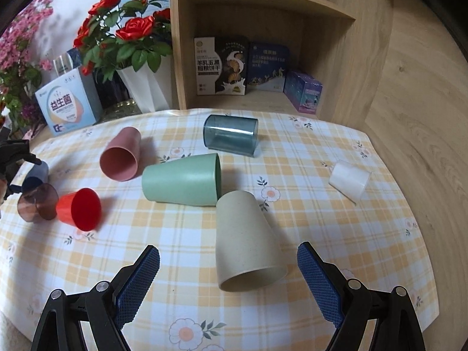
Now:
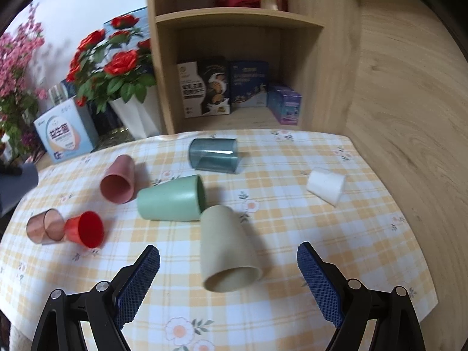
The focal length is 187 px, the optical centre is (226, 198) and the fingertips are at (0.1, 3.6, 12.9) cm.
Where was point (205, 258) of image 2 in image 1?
[224, 251]
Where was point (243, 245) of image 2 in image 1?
[267, 238]
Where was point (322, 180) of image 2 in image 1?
[346, 175]
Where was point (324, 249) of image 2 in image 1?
[344, 248]
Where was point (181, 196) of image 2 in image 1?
[195, 176]
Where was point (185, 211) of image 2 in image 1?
[198, 194]
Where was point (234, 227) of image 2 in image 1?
[257, 217]
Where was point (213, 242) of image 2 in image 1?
[233, 233]
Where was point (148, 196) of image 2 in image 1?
[154, 174]
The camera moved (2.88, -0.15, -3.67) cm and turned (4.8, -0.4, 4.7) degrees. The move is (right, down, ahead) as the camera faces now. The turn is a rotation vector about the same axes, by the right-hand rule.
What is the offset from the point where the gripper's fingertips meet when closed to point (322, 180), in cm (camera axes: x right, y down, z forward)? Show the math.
Match in image 1: (346, 175)
Lens distortion: too large to triangulate
Depth ≈ 30.0 cm
Right of the camera ≈ 17.1 cm
Down from the camera ≈ -3.1 cm
Offset = (right, down, depth) - fingertips = (17.1, -3.1, 30.0) - (0.1, 3.6, 12.9) = (17.0, -6.7, 17.1) cm
Would the fingertips close on that exact spot? no
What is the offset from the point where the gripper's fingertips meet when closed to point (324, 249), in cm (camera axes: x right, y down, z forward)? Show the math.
Match in image 1: (344, 248)
Lens distortion: too large to triangulate
Depth ≈ 25.8 cm
Right of the camera ≈ 15.5 cm
Down from the camera ≈ 8.1 cm
Offset = (right, down, depth) - fingertips = (15.5, 8.1, 25.8) - (0.1, 3.6, 12.9) = (15.4, 4.5, 12.9) cm
Would the fingertips close on that exact spot? no
